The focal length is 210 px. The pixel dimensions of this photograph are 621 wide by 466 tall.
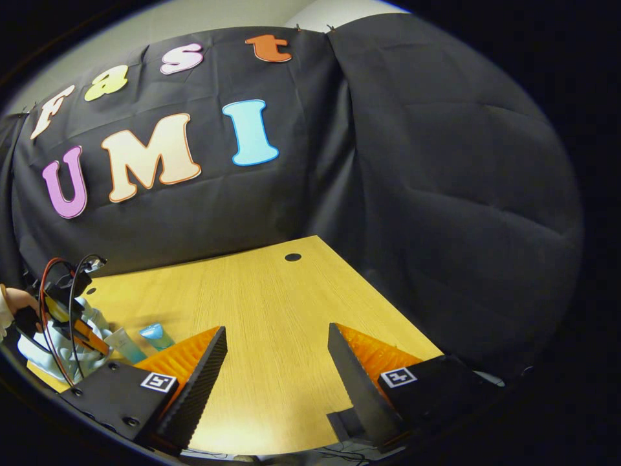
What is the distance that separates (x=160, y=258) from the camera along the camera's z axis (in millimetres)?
644

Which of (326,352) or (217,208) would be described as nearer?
(326,352)

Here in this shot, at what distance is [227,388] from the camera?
0.240m

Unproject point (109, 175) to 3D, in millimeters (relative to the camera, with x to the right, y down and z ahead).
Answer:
(-716, -258, 460)

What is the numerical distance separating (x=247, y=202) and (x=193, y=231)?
0.775ft

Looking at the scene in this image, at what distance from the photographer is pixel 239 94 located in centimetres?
60.8

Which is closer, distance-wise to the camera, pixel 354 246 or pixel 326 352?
pixel 326 352

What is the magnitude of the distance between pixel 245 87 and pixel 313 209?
0.654 meters

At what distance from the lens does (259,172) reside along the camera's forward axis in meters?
0.713

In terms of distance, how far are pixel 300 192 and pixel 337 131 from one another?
363 millimetres

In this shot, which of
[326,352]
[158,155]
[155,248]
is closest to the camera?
[326,352]

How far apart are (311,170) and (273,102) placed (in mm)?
361

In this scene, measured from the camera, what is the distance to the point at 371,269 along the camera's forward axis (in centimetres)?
99.6

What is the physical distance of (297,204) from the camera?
812 millimetres

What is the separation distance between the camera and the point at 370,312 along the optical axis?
16.83 inches

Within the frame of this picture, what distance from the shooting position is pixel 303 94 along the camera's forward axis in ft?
2.295

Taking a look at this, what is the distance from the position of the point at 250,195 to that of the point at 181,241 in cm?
32.6

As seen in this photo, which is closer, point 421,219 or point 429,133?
point 429,133

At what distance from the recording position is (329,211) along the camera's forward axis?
884 mm

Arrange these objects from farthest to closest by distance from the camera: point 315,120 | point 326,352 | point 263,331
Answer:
point 315,120, point 263,331, point 326,352

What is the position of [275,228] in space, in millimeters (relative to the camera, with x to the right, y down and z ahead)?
(-134, -19, 803)

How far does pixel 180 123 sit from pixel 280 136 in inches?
15.35

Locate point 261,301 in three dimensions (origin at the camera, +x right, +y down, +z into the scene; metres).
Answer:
(-0.119, 0.198, 0.489)
